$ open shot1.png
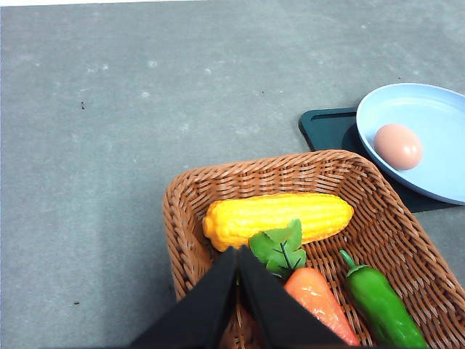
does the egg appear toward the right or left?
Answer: right
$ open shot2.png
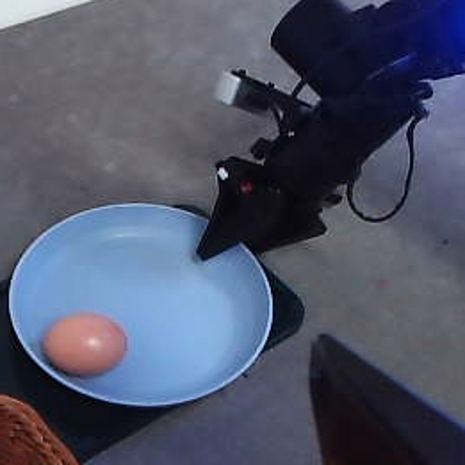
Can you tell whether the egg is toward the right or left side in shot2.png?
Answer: left
